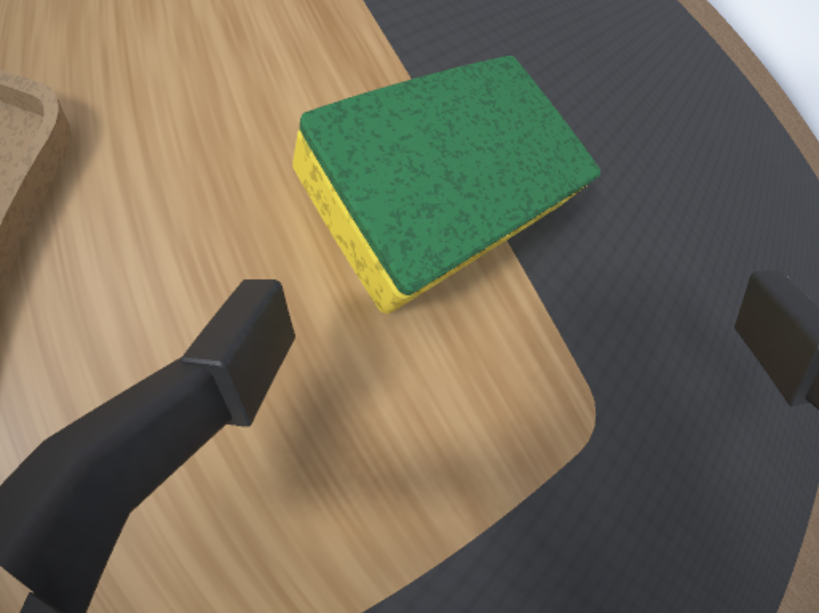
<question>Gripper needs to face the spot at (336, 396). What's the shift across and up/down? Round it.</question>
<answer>2 inches to the left and 1 inch down in the end effector's frame.</answer>
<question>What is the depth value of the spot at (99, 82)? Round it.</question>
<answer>Somewhere near 4 inches.</answer>
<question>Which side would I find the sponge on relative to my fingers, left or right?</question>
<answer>Left, that's it.</answer>
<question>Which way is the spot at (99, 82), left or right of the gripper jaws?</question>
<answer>Left!</answer>
